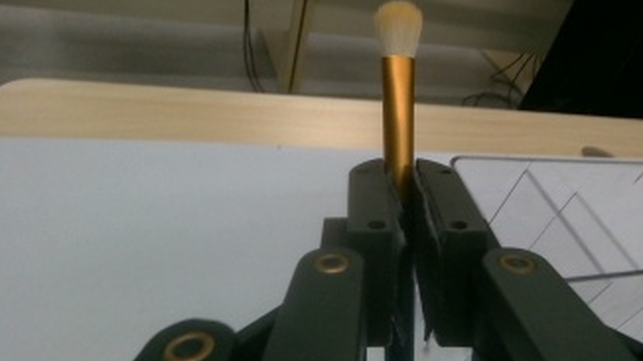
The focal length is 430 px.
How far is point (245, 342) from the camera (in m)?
0.064
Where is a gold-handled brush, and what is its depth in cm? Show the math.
Pixel: (397, 20)
Endpoints: (398, 0), (398, 194)
Span in pixels = 194 - 0 = 194 px
True span ≈ 4.3 cm
Distance = focal length × true span / span in pixels = 430 × 4.3 / 194 = 9.5 cm
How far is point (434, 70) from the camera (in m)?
1.976
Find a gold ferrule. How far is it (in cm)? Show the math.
Pixel: (397, 66)
Endpoints: (398, 56), (398, 194)
Span in pixels = 194 - 56 = 138 px
True span ≈ 3.0 cm
Distance = focal length × true span / span in pixels = 430 × 3.0 / 138 = 9.3 cm
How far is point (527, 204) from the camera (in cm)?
18.6
